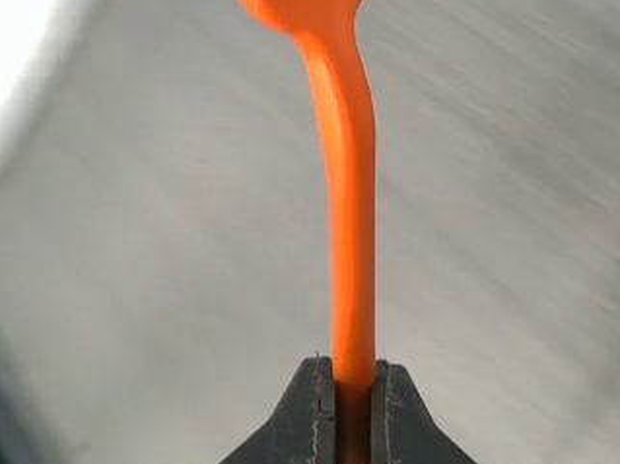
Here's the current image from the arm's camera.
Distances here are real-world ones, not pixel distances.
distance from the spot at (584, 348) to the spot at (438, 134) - 94 mm
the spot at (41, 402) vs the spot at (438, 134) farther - The spot at (41, 402)
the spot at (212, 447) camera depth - 339 mm
